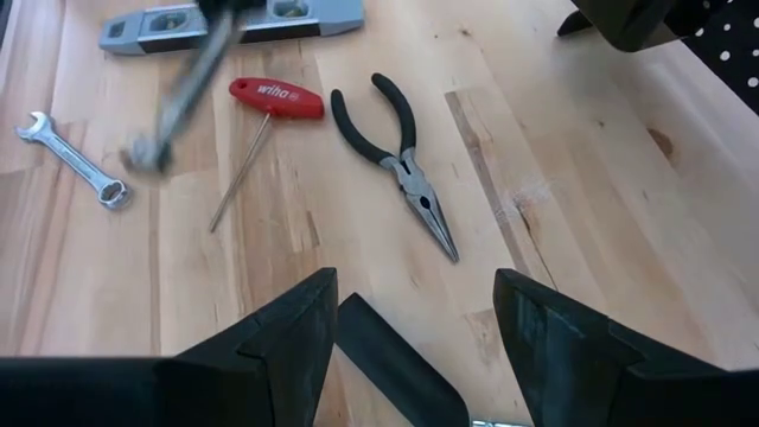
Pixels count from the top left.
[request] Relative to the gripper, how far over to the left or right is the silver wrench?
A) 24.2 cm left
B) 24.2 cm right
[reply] A
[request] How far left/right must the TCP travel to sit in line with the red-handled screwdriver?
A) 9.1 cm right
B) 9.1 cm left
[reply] B
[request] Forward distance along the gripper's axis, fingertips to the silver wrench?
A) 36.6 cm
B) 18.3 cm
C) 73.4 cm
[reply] B
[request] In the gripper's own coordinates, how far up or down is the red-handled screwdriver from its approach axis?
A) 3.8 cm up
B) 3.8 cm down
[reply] A
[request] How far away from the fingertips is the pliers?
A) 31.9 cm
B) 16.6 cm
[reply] B
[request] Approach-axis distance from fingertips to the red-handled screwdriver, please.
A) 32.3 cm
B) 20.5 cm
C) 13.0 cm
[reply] B
